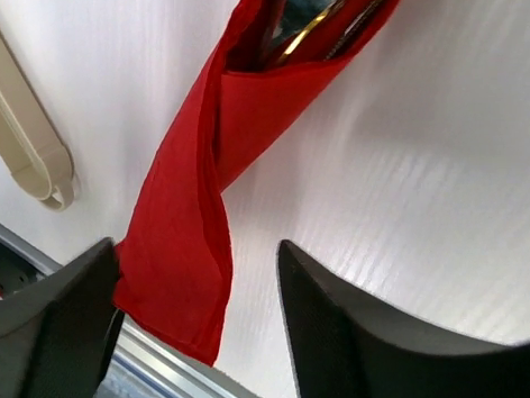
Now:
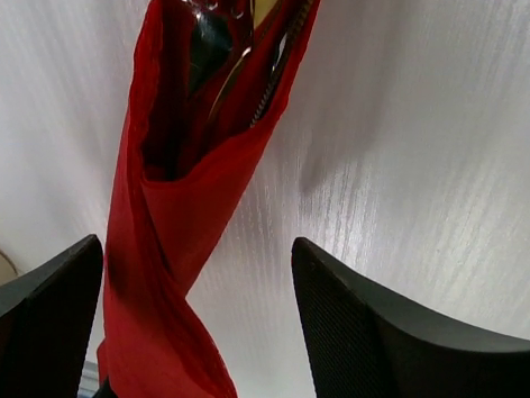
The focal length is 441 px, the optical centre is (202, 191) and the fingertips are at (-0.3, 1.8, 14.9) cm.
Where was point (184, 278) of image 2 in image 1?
[225, 171]
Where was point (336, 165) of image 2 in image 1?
[384, 146]
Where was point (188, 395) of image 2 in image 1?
[192, 267]
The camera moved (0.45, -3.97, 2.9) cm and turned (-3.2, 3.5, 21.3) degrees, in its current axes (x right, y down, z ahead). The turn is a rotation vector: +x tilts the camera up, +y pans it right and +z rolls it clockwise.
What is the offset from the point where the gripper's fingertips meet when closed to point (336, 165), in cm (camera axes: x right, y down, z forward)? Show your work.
In image 1: (384, 146)
Lens distortion: small
With the camera's turn undone = (384, 146) rotated by (3.2, -3.5, -21.3) degrees = (323, 65)
Parallax in y = 65 - 165 = -100 px
Pixels from centre = 65 - 191 = -126 px
Depth = (focal length * move down - pixels from centre * move ahead) / parallax = (441 * (-3.97) - (-126) * 2.9) / (-100) = (-1750.77 - (-365.4)) / (-100) = -1385.37 / (-100) = 13.9 cm
Right of the camera = (x - centre x) * depth / focal length = (336 - 202) * 13.9 / 441 = 4.2 cm
Down from the camera = (y - centre y) * depth / focal length = (165 - 191) * 13.9 / 441 = -0.8 cm
From the fingertips = (right, down, depth) - fingertips = (4.2, -0.8, 13.9) - (-0.3, 1.8, 14.9) = (4.5, -2.6, -1.0) cm
Between the fingers? no
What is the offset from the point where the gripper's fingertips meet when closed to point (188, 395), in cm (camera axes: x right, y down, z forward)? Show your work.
In image 1: (192, 267)
Lens distortion: small
With the camera's turn undone = (192, 267) rotated by (3.2, -3.5, -21.3) degrees = (189, 246)
Parallax in y = 246 - 395 = -149 px
Pixels from centre = 246 - 191 = 55 px
Depth = (focal length * move down - pixels from centre * move ahead) / parallax = (441 * (-3.97) - 55 * 2.9) / (-149) = (-1750.77 - 159.5) / (-149) = -1910.27 / (-149) = 12.8 cm
Right of the camera = (x - centre x) * depth / focal length = (188 - 202) * 12.8 / 441 = -0.4 cm
Down from the camera = (y - centre y) * depth / focal length = (395 - 191) * 12.8 / 441 = 5.9 cm
From the fingertips = (right, down, depth) - fingertips = (-0.4, 5.9, 12.8) - (-0.3, 1.8, 14.9) = (-0.1, 4.1, -2.1) cm
Between the fingers? maybe
